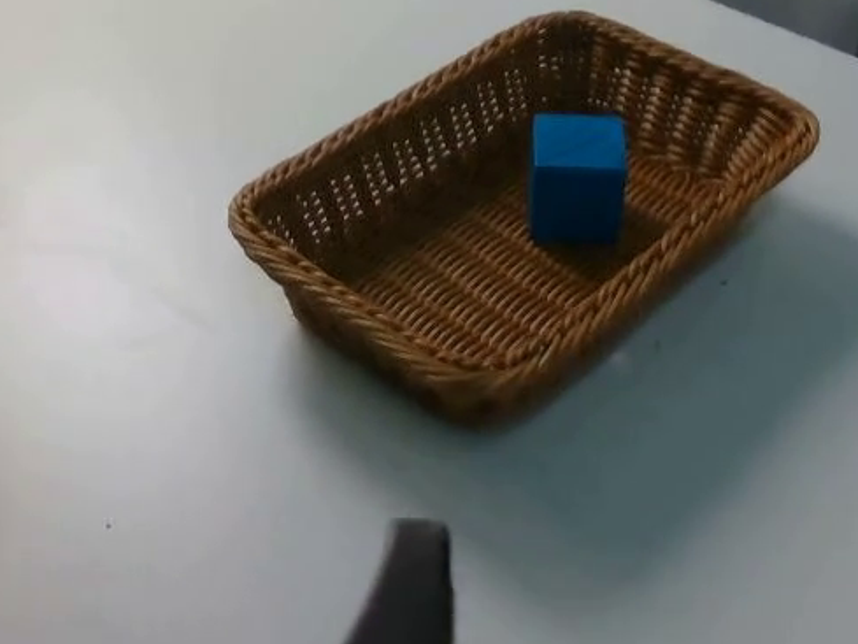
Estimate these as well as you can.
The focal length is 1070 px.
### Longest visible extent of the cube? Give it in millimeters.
Approximately 74 millimetres.

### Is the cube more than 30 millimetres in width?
Yep.

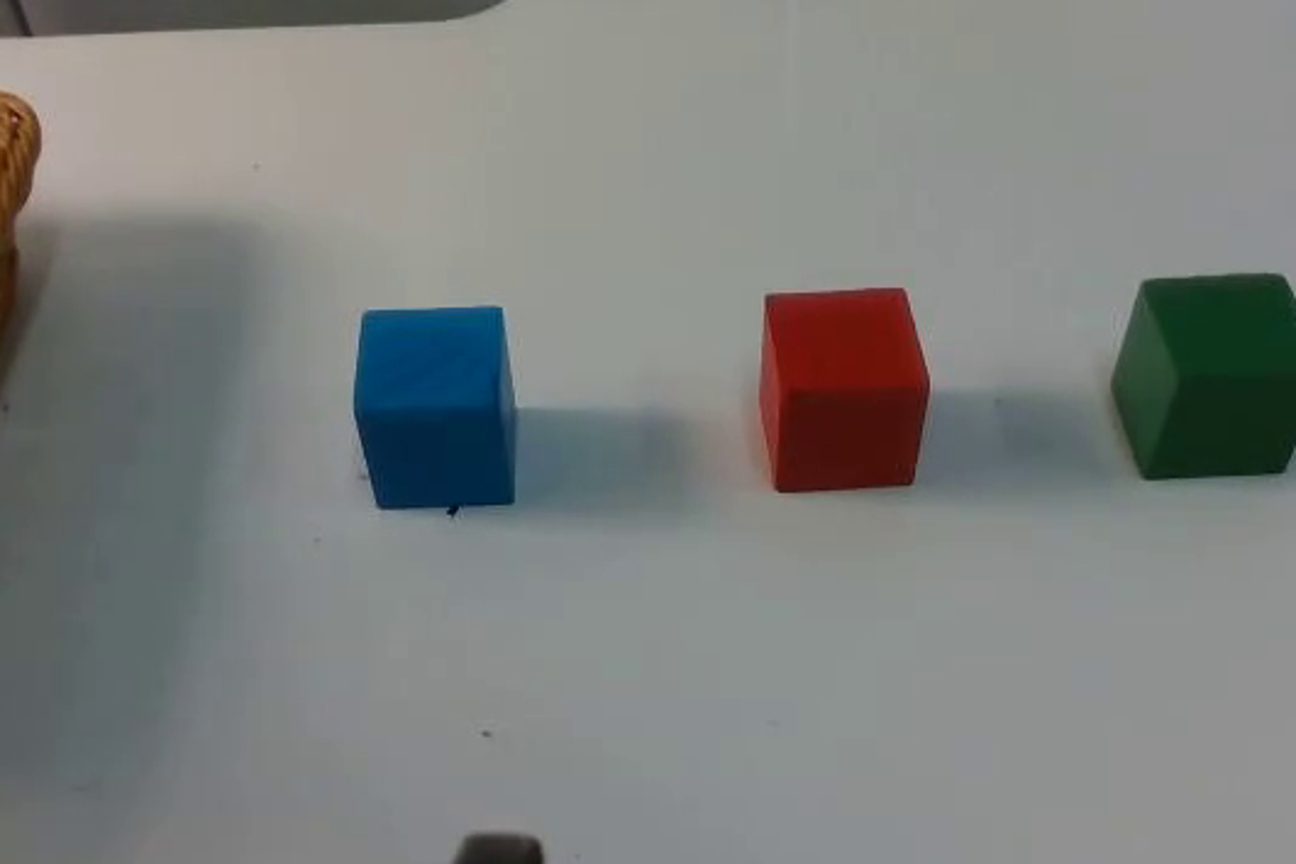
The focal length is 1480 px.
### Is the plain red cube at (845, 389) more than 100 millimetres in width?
Nope.

